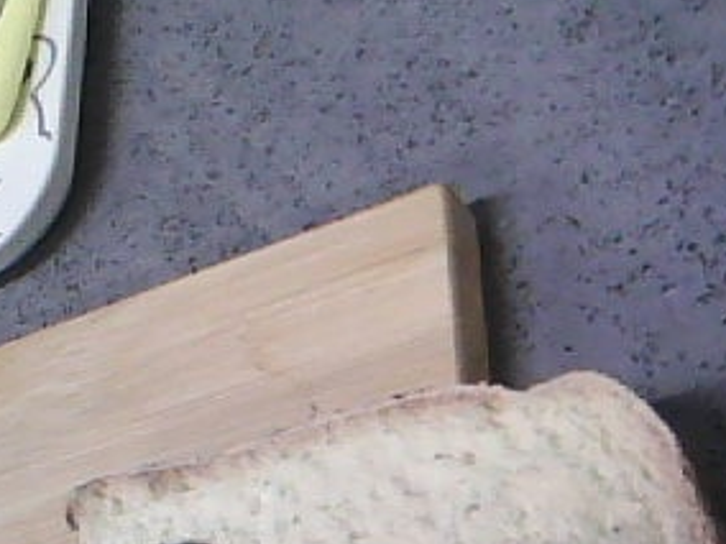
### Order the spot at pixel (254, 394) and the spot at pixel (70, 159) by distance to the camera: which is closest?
the spot at pixel (254, 394)

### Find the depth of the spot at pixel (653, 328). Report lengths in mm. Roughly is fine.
about 263 mm

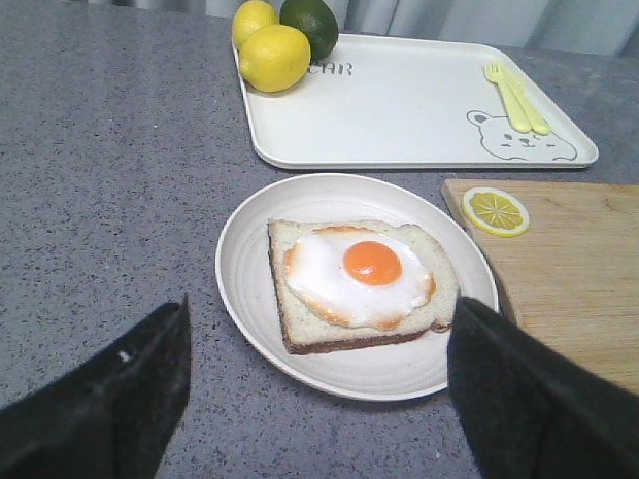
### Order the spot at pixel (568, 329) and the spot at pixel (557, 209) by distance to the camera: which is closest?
the spot at pixel (568, 329)

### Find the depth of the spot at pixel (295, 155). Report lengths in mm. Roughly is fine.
about 471 mm

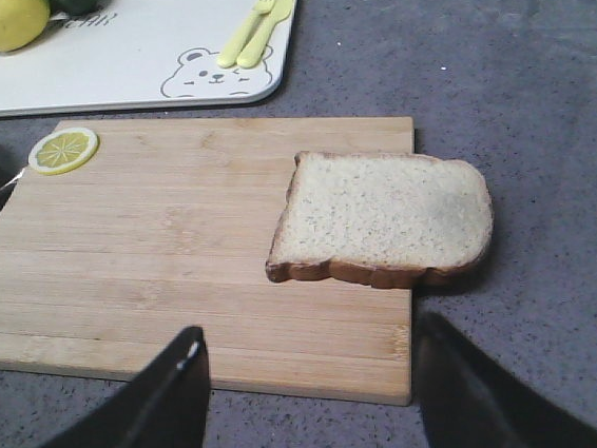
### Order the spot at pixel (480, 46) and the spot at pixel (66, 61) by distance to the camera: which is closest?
the spot at pixel (480, 46)

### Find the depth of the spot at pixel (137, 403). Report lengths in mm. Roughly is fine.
about 82 mm

